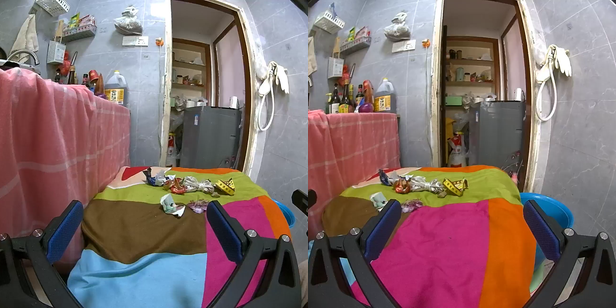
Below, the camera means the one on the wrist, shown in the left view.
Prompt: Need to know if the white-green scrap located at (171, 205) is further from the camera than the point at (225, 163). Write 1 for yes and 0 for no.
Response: 0

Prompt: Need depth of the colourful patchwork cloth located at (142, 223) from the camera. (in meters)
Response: It's about 0.250 m away.

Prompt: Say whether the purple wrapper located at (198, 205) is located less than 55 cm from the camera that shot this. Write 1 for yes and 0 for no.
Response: 1

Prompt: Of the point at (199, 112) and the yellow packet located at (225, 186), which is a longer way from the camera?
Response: The point at (199, 112).

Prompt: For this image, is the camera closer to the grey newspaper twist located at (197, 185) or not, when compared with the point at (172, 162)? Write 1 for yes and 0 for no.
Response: 1

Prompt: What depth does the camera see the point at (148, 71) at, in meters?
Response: It's about 0.813 m away.

